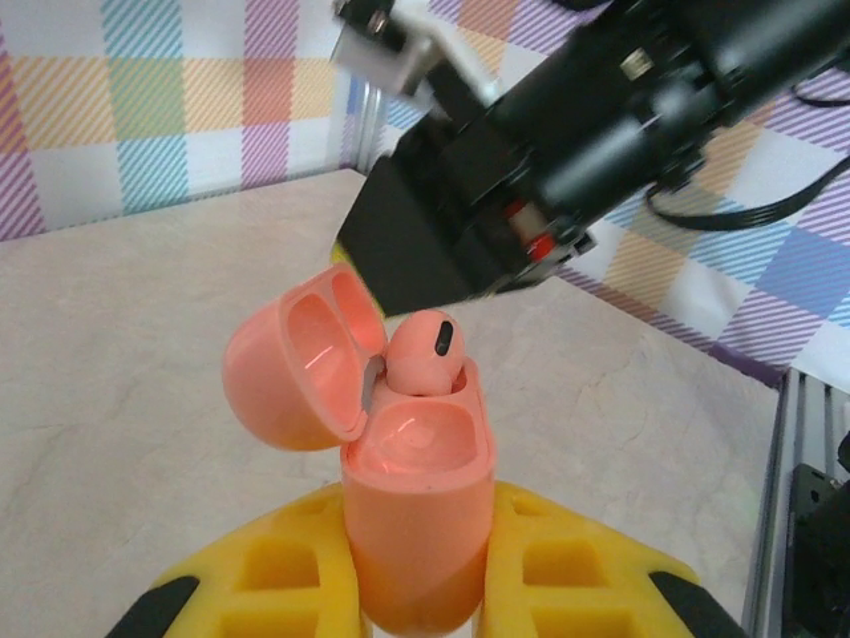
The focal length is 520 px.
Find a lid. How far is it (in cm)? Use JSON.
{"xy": [286, 379], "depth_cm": 6.1}
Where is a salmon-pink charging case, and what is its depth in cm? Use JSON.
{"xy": [415, 479], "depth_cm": 6.3}
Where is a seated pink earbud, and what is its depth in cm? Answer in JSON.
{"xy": [428, 352], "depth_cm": 9.1}
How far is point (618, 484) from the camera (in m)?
0.44
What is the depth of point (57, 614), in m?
0.27
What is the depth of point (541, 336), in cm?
59.8
